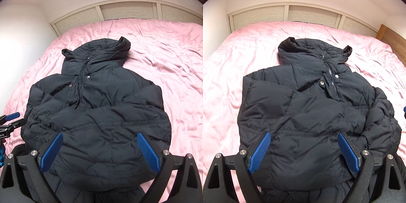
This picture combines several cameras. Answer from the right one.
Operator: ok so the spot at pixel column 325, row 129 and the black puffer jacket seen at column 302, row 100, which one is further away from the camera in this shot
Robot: The black puffer jacket seen at column 302, row 100.
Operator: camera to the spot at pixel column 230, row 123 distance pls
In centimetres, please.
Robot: Roughly 20.4 cm.
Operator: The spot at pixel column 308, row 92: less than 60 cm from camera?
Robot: Yes.
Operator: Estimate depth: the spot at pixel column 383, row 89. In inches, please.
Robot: Roughly 14.9 in.
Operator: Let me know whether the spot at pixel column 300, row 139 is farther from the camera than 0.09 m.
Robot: Yes.
